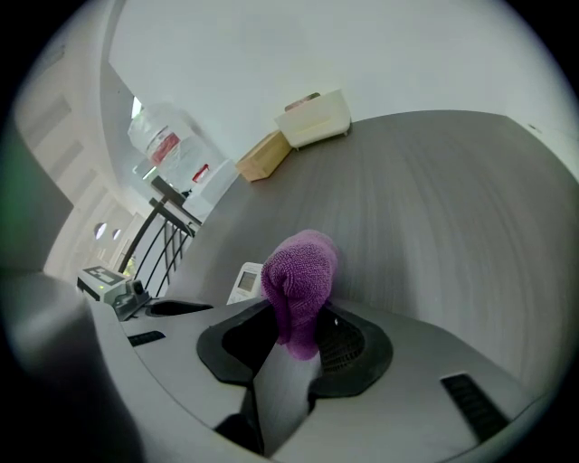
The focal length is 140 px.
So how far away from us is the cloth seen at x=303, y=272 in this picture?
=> 0.080 metres
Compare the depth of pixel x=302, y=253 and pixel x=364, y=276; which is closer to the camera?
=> Pixel x=302, y=253
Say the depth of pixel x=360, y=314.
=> 0.066 metres
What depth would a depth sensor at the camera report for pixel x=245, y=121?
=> 0.481 metres
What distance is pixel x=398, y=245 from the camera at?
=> 0.129 metres
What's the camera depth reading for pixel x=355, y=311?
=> 0.071 metres
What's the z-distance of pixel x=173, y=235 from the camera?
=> 1.972 metres
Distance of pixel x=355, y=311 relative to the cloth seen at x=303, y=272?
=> 0.040 metres
